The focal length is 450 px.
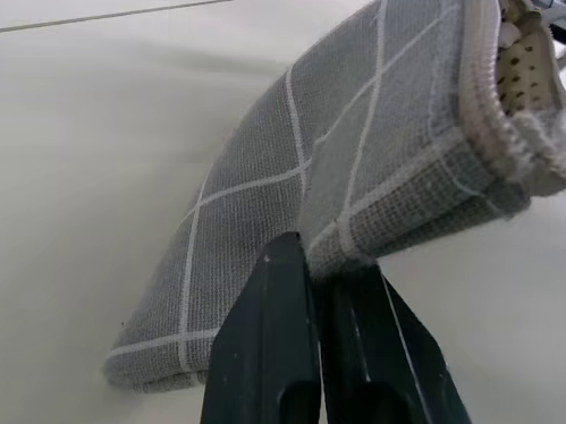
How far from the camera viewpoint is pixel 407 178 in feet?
0.199

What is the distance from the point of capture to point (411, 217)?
0.209 feet

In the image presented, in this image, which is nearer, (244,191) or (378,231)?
(378,231)

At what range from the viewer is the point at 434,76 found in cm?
6.8

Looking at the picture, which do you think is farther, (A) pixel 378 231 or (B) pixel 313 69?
(B) pixel 313 69

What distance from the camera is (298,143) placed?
5.08 inches

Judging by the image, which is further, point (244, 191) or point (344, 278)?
point (244, 191)

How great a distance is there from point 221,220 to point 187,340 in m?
0.037

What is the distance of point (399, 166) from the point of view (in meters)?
0.062

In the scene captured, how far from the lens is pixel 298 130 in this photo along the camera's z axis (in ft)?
0.433

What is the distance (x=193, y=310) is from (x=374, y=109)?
66 mm

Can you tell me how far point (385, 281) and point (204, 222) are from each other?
0.248 ft

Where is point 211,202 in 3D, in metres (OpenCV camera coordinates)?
(-0.022, -0.003, 0.137)

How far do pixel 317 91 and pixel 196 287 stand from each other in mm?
67

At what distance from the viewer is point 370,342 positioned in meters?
0.061

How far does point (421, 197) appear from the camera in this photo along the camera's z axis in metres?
0.061

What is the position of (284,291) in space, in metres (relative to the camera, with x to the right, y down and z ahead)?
(0.000, 0.012, 0.067)

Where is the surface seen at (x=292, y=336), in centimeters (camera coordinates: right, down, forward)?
(0.1, 1.7, 6.2)

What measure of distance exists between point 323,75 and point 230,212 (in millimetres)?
50

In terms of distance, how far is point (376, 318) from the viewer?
0.208 ft
